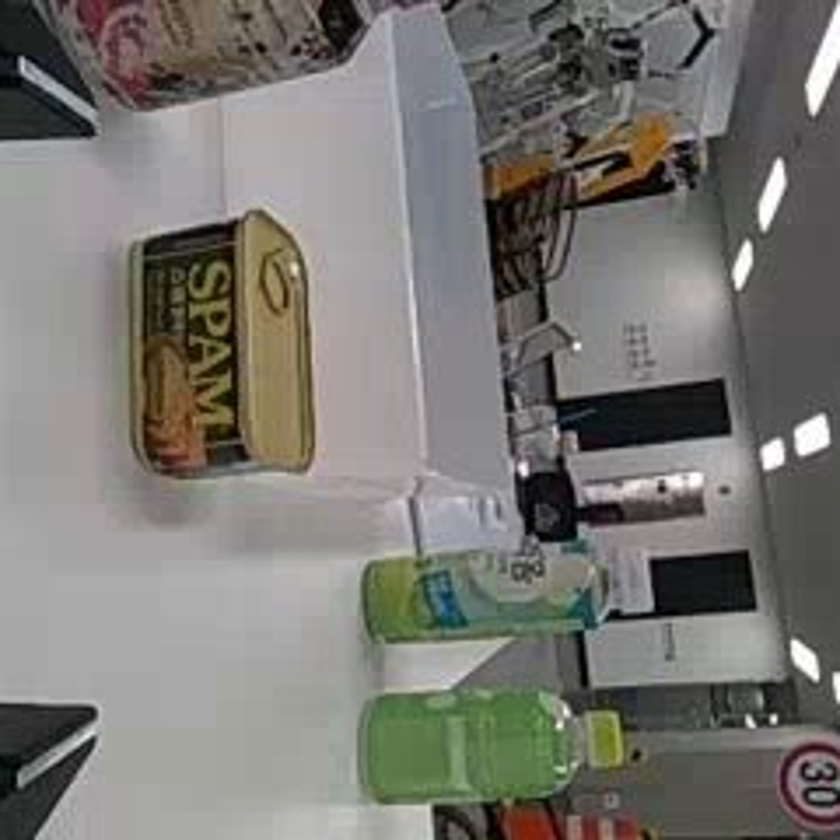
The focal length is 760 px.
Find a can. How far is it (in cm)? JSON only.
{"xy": [222, 302], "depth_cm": 27.8}
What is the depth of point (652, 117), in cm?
574.0
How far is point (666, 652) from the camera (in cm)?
719.3
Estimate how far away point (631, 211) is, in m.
7.742
